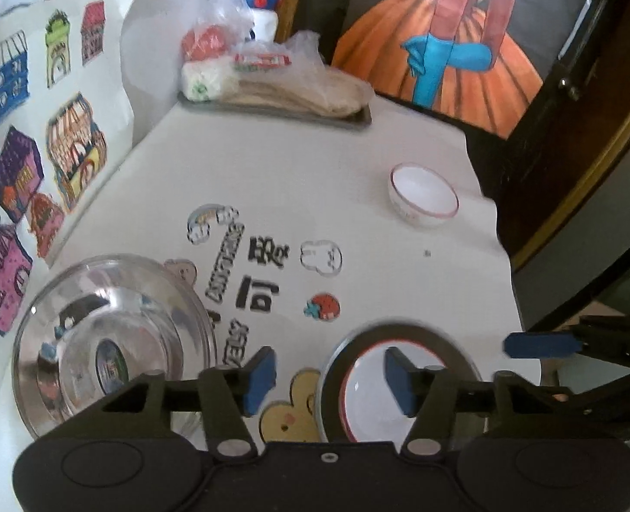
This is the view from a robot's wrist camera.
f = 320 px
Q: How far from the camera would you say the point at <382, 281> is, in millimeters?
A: About 305 mm.
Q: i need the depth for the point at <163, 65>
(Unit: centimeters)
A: About 36.6 cm.
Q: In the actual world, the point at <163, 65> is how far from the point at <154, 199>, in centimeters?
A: About 22.3 cm.
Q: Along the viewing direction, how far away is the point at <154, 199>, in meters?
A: About 0.310 m.
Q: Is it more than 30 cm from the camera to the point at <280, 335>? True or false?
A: False.
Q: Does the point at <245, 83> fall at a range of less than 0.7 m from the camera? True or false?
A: True.
